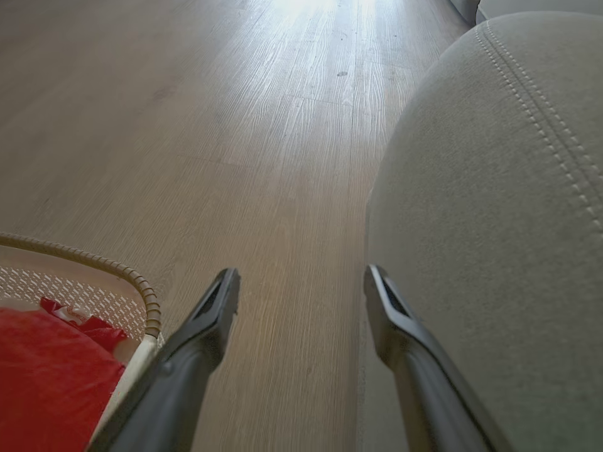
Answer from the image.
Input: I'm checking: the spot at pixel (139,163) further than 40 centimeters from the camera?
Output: yes
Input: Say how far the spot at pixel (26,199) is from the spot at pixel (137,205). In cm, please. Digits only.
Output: 18.2
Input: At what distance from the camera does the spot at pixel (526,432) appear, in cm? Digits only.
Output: 12.1
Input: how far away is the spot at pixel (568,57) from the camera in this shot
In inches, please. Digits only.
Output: 6.8
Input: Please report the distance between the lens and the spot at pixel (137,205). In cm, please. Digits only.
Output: 50.0
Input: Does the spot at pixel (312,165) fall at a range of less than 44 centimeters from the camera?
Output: no
